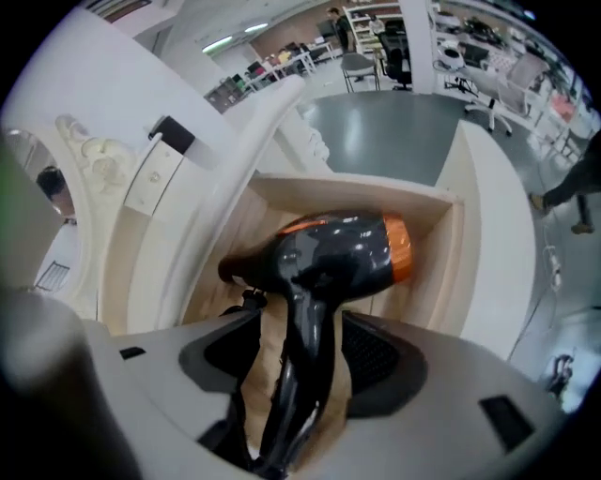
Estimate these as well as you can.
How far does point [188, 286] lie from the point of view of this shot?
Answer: Roughly 10.9 centimetres.
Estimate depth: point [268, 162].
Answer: Roughly 19.8 centimetres.
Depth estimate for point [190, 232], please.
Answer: Roughly 10.0 centimetres.
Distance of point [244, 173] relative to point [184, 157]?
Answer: Roughly 32.1 centimetres.
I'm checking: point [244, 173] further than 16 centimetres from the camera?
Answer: No.
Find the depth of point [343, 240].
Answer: Roughly 10.2 centimetres.
